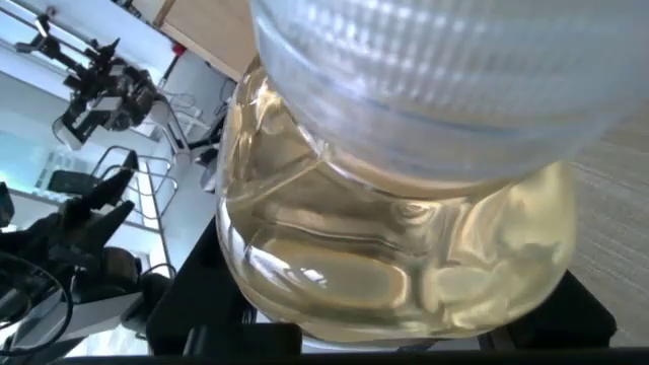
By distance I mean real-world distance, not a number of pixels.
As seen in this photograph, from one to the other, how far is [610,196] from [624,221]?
0.024 m

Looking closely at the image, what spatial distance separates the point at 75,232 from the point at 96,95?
1759mm

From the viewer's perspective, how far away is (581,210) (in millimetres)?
286

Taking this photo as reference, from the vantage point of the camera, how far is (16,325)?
0.402 m

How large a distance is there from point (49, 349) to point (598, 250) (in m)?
0.581

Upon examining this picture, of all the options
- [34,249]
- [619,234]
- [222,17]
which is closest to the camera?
[619,234]

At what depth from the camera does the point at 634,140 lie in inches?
11.13

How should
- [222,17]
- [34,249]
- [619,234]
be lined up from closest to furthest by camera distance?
[619,234], [34,249], [222,17]

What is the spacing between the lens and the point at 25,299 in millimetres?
387

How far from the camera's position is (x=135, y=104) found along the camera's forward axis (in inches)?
75.14

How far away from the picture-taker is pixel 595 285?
25.9 centimetres

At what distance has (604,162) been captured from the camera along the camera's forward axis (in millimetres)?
290

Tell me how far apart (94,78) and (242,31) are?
1514 millimetres

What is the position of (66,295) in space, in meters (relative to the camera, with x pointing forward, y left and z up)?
(0.394, 0.306, -0.136)

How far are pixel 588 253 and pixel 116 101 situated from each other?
212.2cm

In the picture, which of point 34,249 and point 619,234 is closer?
point 619,234

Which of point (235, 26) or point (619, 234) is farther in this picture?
point (235, 26)

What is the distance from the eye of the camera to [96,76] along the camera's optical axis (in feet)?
6.181

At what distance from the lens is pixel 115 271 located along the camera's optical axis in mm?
436

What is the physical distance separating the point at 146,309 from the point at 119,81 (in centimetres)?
192.8

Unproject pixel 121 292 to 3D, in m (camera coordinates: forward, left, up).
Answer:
(0.431, 0.263, -0.144)

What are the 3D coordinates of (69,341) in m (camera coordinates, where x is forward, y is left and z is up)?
(0.405, 0.311, -0.195)

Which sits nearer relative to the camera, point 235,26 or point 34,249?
point 34,249
